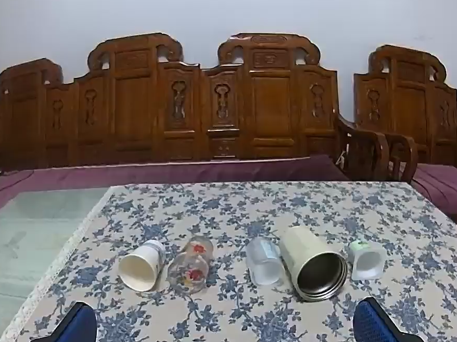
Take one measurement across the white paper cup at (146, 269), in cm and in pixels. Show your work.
True size ≈ 6.7 cm
Edges: (134, 249), (155, 283)
Apparent size = sqrt((155 - 134)^2 + (283 - 249)^2) = 40 px
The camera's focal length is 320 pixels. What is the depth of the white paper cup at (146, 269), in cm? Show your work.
Distance from the camera = focal length * true size / apparent size = 320 * 6.7 / 40 = 53.6 cm
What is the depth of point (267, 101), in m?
1.525
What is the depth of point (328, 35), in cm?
142.8
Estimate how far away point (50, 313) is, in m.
0.464
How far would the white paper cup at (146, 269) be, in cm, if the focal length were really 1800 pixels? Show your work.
Distance from the camera = focal length * true size / apparent size = 1800 * 6.7 / 40 = 301.5 cm
